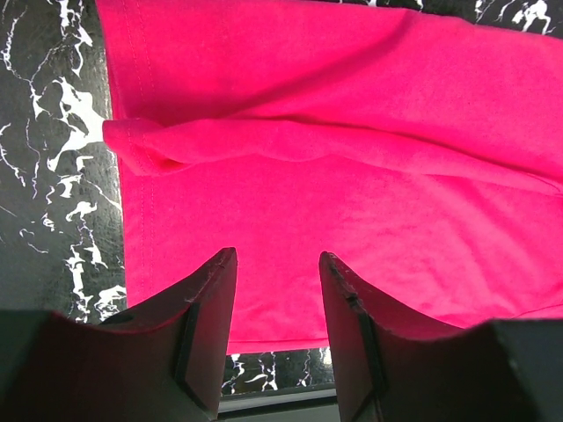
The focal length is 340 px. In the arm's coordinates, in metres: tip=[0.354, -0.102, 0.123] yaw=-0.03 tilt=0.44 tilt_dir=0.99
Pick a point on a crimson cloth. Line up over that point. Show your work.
Crimson cloth: pixel (284, 131)
Spot straight below the gripper: (243, 169)
Error right in the picture ≈ 0.025 m
Error up in the picture ≈ 0.031 m
Picture right, in the arm's axes = (cos(yaw), sin(yaw)) = (cos(-0.03), sin(-0.03)) = (1.000, -0.030)
Picture up, in the arm's axes = (-sin(yaw), cos(yaw)) = (0.030, 1.000)
Move = error right × picture right + error up × picture up = 0.025 × (1.000, -0.030) + 0.031 × (0.030, 1.000) = (0.026, 0.030) m
Target = tip + move = (0.354, -0.102) + (0.026, 0.030) = (0.380, -0.072) m
Length of the move = √(0.026² + 0.030²) = 0.040 m
Lined up before moving (within 0.02 m)? 0.040 ≥ 0.02, so no
